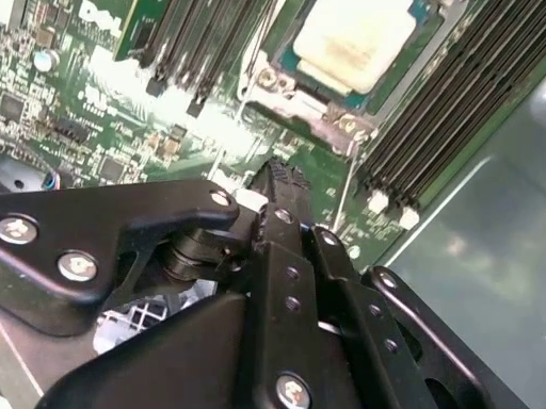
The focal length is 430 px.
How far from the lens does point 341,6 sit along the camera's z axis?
0.18 m

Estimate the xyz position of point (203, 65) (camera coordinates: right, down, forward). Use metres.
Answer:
(-0.033, -0.066, 0.199)

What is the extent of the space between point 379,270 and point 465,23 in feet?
0.44

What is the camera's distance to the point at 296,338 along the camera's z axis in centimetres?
7.4

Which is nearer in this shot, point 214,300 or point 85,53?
point 214,300

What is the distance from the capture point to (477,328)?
17.6 cm

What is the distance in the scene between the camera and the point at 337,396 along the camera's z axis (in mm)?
75

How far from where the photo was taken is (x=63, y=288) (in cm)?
6.3

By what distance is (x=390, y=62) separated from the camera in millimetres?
196

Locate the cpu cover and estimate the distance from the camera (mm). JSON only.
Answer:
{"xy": [355, 31], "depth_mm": 188}

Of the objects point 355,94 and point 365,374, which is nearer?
point 365,374

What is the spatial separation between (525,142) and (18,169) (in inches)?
10.60

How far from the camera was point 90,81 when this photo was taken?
204 millimetres

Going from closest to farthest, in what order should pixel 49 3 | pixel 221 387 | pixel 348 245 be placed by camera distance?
pixel 221 387
pixel 49 3
pixel 348 245

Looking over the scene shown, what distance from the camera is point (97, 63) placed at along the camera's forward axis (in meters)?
0.20

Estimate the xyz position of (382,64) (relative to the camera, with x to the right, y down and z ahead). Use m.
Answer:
(0.049, -0.063, 0.195)

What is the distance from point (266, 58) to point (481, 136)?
0.12m

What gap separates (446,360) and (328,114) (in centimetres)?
13.7
